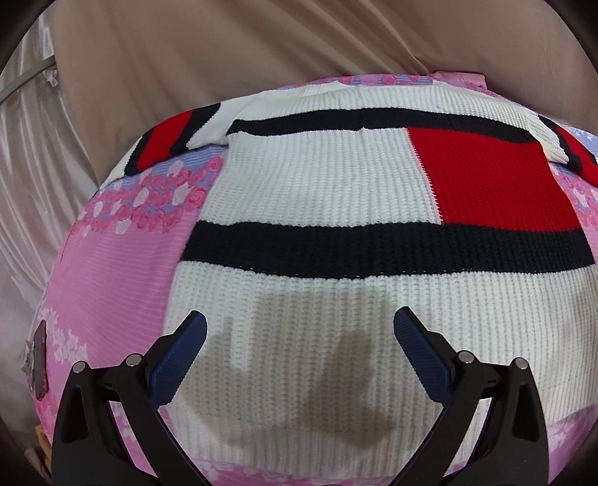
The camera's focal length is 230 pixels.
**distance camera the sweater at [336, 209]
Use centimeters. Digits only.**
18.9

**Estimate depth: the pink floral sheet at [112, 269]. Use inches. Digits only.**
9.2

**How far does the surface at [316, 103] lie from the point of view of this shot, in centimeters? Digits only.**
29.6

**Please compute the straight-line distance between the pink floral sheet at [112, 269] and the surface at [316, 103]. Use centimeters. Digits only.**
37.0

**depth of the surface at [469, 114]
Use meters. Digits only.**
0.232

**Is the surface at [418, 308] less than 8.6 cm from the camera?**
no

